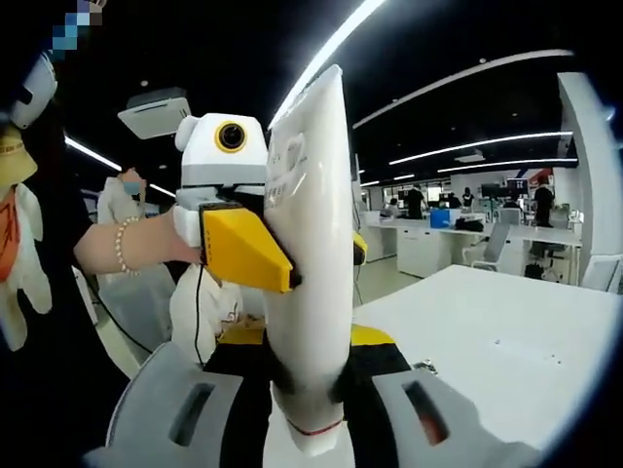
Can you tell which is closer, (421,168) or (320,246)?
(320,246)

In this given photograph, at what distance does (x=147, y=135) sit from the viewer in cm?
208.3

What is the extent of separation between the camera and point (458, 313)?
50.0cm

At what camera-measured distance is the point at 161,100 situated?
153.5cm

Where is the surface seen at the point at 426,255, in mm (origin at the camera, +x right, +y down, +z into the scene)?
(1593, 283, 2436)

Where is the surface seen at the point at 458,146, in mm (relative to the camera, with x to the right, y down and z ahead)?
(3474, -2046, 3524)

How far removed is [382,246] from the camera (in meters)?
3.769

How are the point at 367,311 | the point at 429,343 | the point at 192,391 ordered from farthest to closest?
the point at 367,311 > the point at 429,343 > the point at 192,391

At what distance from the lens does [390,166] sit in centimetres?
522.9

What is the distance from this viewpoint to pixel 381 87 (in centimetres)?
219.6

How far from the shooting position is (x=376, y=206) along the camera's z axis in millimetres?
5485

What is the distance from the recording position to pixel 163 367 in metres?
0.220

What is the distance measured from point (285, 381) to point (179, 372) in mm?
331

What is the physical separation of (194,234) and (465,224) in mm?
2802

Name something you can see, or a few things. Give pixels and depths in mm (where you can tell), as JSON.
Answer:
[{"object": "worktop", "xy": [506, 351]}, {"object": "white tube", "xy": [309, 253], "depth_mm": 63}]

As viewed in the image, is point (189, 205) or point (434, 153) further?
point (434, 153)

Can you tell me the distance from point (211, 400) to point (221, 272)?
5.0 centimetres
